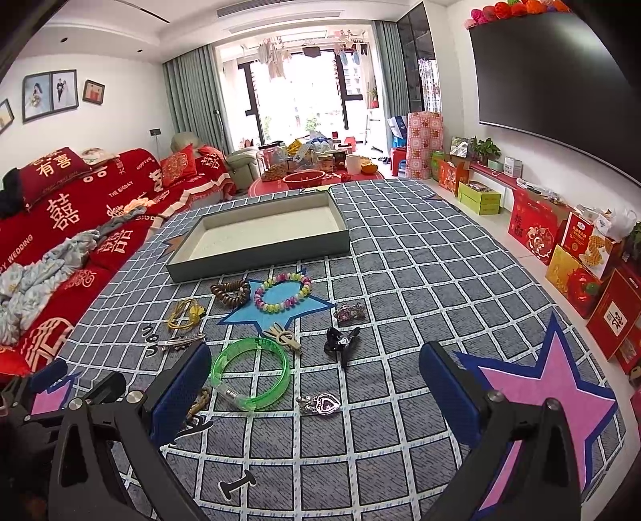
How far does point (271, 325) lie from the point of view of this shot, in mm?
260
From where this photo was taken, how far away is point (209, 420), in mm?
170
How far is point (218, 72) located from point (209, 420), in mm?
3880
